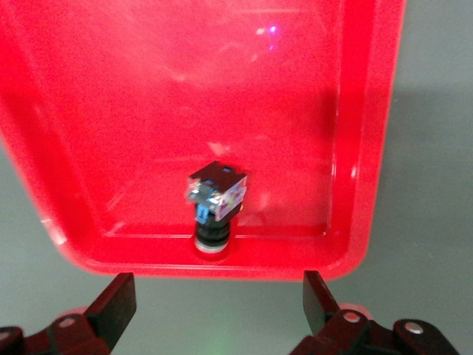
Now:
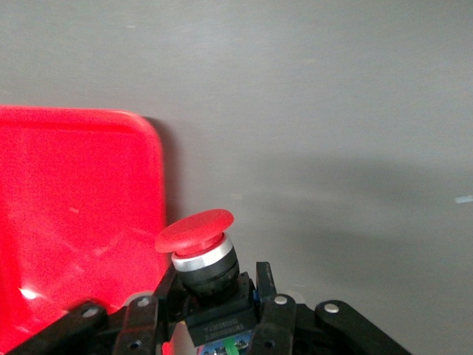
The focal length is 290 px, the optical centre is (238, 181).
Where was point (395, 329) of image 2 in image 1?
out of view
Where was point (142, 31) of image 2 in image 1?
out of view
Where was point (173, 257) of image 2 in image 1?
moved
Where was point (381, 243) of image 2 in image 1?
out of view
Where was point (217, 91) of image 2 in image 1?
out of view
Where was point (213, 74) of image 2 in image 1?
out of view
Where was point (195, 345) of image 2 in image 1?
moved
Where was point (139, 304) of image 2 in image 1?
on the gripper
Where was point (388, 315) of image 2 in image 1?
out of view
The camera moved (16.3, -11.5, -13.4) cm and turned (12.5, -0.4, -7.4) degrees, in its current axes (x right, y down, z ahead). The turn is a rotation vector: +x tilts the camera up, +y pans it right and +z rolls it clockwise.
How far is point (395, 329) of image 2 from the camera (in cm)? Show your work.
Same point in image 1: out of view, so can't triangulate
Estimated depth ≈ 29.8 cm
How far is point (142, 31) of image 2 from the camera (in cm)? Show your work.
Same point in image 1: out of view, so can't triangulate
Estimated depth ≈ 26.4 cm
